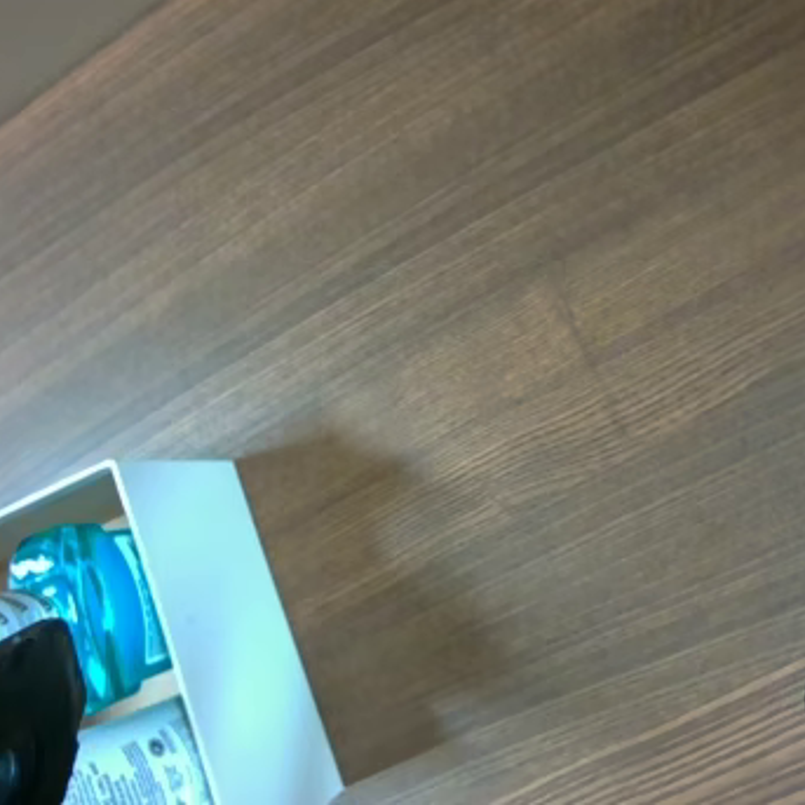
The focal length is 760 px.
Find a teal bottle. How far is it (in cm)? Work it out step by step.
Location: (73, 566)
Edge pixels: (54, 528), (135, 690)
Size in pixels = √((135 - 54)² + (690 - 528)²) = 181 px
Physical size ≈ 7.4 cm
Depth = focal length × physical size / size in pixels = 760 × 7.4 / 181 = 31.1 cm
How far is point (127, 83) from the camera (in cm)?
48.0
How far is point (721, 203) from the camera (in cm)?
38.3
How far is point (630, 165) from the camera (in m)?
0.396
